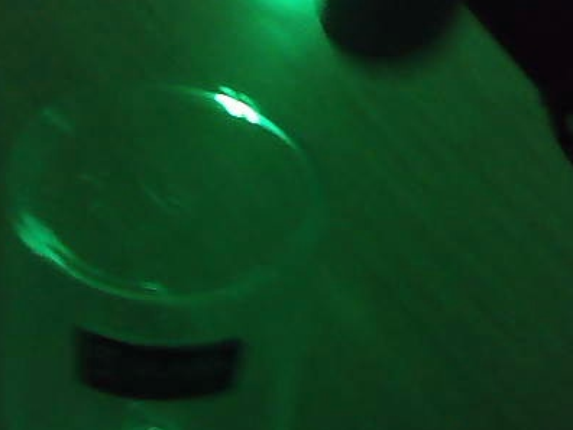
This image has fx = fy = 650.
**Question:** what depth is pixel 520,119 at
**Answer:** 0.555 meters

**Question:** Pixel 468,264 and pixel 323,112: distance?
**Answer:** 0.168 meters

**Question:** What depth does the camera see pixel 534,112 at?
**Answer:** 0.568 meters

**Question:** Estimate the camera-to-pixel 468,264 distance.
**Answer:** 0.429 meters

